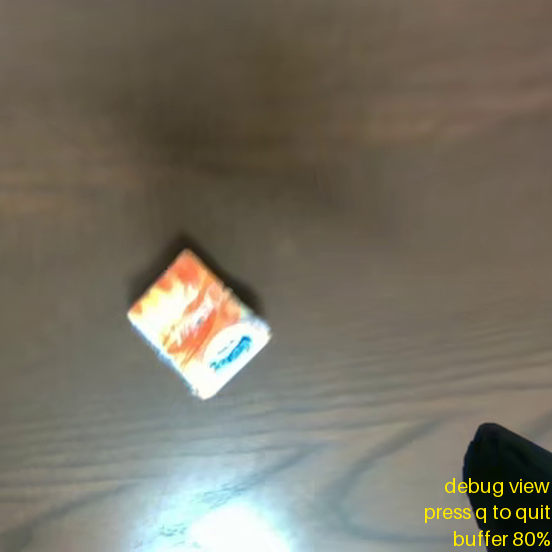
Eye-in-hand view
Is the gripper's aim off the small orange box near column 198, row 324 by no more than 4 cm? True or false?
false
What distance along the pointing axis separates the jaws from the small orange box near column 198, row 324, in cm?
Roughly 17.6 cm.
